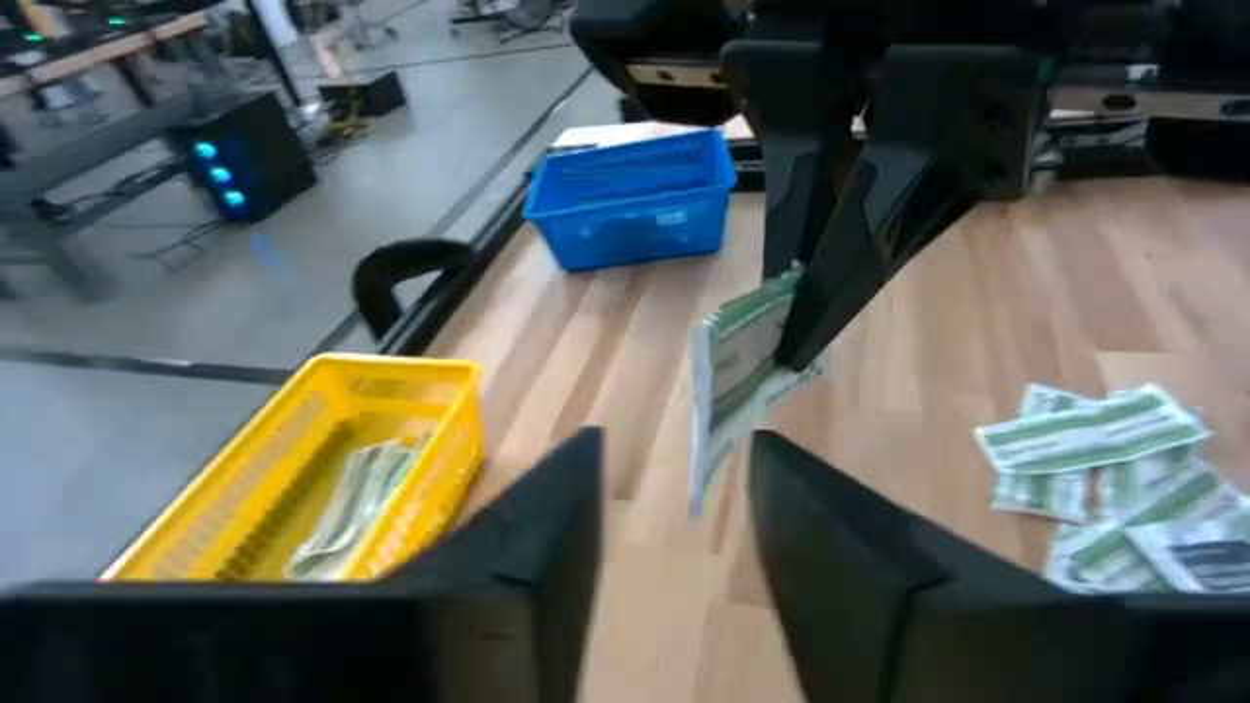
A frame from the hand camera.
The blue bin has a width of 14.8 centimetres.
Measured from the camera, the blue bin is 45.1 centimetres away.
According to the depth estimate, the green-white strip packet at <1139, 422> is 29.2 centimetres from the camera.
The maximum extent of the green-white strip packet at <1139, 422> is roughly 9.4 centimetres.
